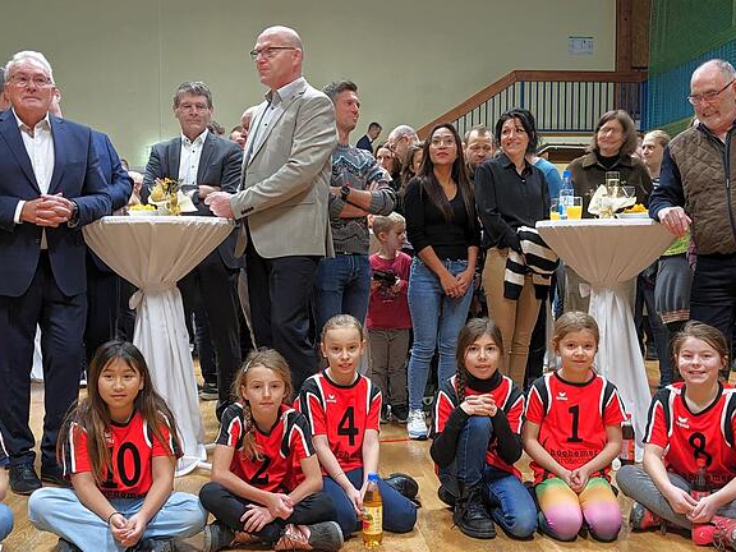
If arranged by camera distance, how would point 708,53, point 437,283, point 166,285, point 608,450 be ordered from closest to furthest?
point 608,450
point 166,285
point 437,283
point 708,53

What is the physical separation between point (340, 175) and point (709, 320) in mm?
1648

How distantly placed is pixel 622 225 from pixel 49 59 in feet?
38.5

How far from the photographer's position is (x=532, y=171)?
395 cm

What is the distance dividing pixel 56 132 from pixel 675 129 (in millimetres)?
10022

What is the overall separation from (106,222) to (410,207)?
56.8 inches

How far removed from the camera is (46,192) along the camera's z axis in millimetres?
3145

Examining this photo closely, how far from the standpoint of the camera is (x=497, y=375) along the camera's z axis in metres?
2.85

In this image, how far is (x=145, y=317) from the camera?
3317 millimetres

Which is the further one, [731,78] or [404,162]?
[404,162]

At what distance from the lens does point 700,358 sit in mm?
2595

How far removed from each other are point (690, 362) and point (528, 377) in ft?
5.10

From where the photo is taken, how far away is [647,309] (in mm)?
5211

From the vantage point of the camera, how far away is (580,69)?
13364 millimetres

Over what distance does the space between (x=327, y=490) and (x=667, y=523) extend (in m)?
1.08

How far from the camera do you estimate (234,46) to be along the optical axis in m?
13.2

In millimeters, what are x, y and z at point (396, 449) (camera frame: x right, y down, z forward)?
(127, 763, 3715)

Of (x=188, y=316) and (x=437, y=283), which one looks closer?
(x=437, y=283)

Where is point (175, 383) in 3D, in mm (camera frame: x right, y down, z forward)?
(-753, 423, 3331)

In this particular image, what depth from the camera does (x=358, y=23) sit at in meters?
13.3

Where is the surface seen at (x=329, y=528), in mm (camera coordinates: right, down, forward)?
(-115, 750, 2512)

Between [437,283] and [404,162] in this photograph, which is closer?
[437,283]

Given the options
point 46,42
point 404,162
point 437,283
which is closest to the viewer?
point 437,283
